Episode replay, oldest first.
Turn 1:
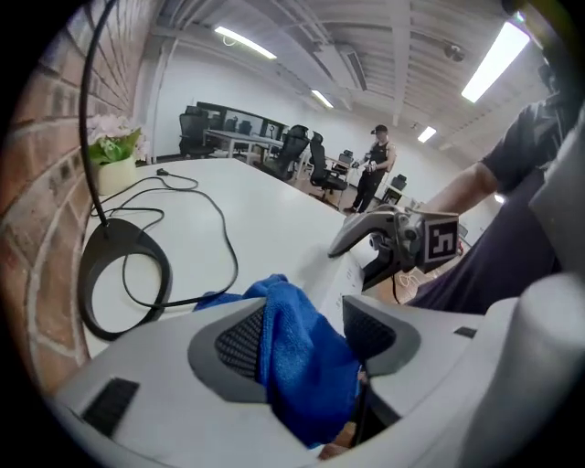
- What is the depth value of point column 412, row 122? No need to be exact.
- 2.8 m
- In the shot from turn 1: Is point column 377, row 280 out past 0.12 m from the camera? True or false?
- True
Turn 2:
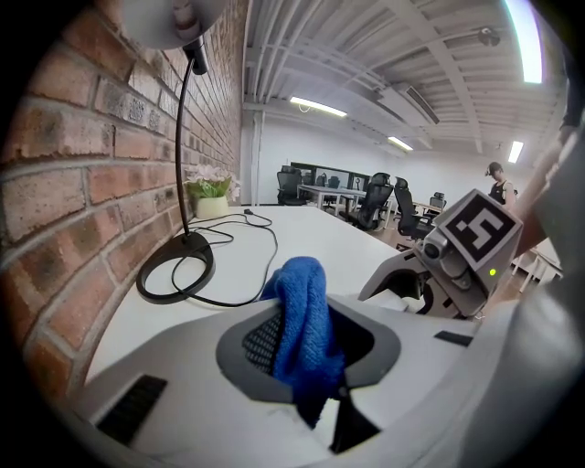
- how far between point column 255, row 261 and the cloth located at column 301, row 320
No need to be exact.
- 0.2 m
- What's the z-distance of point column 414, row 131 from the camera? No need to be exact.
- 2.5 m
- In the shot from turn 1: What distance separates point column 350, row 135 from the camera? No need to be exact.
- 4.1 m
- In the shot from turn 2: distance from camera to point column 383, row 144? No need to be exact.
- 3.9 m
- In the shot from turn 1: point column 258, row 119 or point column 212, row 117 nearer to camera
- Point column 212, row 117
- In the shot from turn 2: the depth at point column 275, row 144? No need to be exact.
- 3.2 m
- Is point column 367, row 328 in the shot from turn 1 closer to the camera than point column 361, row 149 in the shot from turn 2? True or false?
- True
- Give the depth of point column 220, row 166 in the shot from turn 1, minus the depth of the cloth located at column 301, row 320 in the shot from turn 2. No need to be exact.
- 0.4 m
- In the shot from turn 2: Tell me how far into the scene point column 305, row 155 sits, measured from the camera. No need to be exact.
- 3.6 m
